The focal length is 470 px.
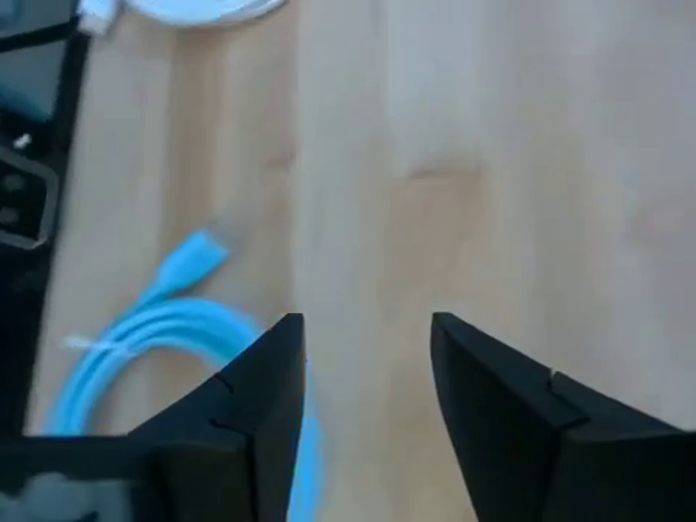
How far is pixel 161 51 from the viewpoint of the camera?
27.2 cm

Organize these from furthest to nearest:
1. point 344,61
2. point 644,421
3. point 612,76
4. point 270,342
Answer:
point 344,61 → point 612,76 → point 270,342 → point 644,421

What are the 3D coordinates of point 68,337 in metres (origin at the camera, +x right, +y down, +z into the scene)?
(-0.142, 0.039, 0.234)

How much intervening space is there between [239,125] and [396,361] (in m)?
0.144

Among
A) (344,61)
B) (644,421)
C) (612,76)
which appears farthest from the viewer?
(344,61)

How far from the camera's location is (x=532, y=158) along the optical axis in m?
0.201

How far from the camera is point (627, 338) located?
0.175 m

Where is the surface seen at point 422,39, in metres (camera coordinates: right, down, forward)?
(0.036, -0.107, 0.229)

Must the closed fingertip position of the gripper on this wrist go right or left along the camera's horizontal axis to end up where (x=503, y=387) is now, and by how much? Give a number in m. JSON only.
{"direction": "right", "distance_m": 0.018}

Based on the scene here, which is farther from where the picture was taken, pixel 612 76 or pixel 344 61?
pixel 344 61

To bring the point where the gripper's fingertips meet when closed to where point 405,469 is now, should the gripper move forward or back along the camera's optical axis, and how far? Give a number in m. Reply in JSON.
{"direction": "forward", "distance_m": 0.071}

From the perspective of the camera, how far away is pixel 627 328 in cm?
17.6

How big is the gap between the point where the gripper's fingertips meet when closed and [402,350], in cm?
8.6

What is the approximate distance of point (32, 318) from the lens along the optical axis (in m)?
0.243

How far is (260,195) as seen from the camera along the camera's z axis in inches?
9.00

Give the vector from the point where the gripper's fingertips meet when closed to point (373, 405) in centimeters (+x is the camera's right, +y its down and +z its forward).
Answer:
(0.3, 3.9, 8.0)

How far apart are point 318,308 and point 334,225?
3.8 cm

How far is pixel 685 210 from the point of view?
0.594ft

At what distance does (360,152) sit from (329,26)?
77 mm

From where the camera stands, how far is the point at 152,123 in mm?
258

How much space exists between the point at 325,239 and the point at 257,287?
0.038 meters

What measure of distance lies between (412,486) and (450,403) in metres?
0.094

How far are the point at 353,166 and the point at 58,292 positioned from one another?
0.168 m

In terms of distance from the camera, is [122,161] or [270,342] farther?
[122,161]

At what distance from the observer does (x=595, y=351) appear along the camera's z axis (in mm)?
176

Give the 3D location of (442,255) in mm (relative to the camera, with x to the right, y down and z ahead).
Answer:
(40, -2, 199)

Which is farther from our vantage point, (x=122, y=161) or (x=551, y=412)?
(x=122, y=161)
